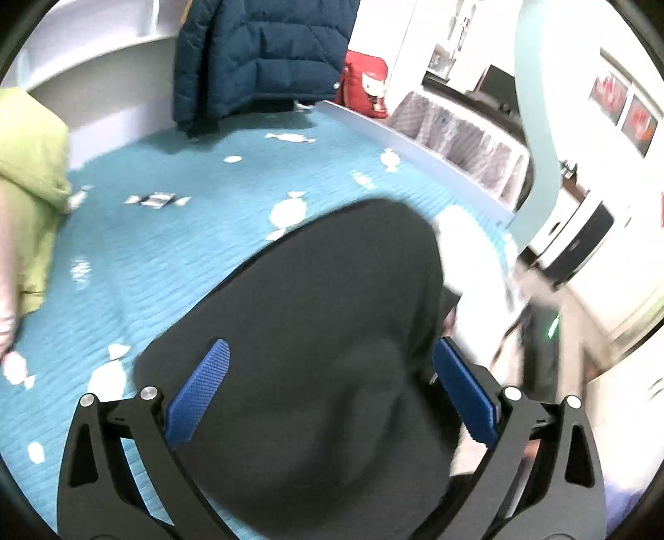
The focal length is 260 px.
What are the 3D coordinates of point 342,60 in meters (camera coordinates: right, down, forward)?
(0.038, -0.711, 0.657)

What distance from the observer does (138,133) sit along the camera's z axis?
2.128 ft

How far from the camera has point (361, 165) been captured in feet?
2.72

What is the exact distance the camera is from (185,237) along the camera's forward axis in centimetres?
46.8

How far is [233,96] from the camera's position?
53.9cm

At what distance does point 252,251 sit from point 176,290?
169mm

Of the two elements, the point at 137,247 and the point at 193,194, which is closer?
the point at 137,247

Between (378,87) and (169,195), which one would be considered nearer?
(169,195)

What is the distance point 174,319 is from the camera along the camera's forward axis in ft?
1.18

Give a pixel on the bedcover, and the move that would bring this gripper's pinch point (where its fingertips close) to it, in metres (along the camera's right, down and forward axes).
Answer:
(186, 249), offset (-0.286, -0.076, 0.322)

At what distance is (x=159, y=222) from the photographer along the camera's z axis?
0.47 m

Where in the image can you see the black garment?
[324,332]

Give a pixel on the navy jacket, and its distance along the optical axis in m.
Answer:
(257, 54), 0.502 m

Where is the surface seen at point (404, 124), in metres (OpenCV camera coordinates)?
(0.316, -0.631, 0.961)

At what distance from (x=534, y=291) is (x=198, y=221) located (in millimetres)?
1927

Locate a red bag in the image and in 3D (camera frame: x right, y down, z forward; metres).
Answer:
(365, 83), at (0.194, -1.045, 1.161)

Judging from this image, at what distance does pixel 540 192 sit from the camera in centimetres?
62.8

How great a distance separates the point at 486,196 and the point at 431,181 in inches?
8.90

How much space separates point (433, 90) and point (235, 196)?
184.4 centimetres

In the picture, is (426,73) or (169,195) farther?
(426,73)

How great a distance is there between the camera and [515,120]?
4.498 feet
